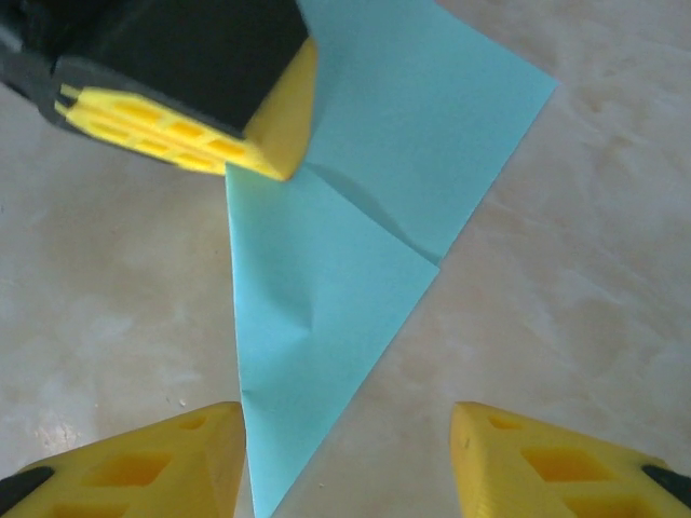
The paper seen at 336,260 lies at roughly 149 mm from the camera.
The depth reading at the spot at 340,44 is 185 mm.
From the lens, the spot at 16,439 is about 129 mm away.
